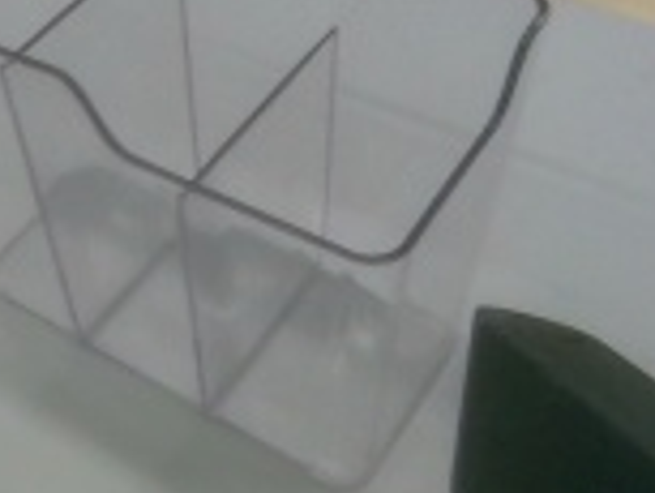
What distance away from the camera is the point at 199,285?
194 mm

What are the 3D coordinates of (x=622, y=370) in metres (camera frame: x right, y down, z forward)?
(0.026, 0.011, 0.091)

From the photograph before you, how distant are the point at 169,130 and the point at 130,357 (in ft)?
0.196

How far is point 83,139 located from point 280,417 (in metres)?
0.081

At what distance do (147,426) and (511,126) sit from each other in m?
0.113

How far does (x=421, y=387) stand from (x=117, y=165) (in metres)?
0.094

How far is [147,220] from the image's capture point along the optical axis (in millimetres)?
187

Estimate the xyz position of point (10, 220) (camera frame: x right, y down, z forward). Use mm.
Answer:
(-78, -7, 223)

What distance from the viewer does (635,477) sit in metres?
0.078

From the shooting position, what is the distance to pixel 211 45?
0.751 feet

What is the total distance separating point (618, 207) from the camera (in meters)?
0.290

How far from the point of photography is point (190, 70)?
0.772ft

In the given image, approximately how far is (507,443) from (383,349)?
8.2 cm

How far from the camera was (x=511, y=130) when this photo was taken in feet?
0.628

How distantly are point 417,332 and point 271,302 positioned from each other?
0.101 ft

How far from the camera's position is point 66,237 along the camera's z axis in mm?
212

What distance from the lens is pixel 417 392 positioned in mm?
227

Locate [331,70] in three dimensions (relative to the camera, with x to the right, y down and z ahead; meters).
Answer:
(0.000, -0.038, 0.211)
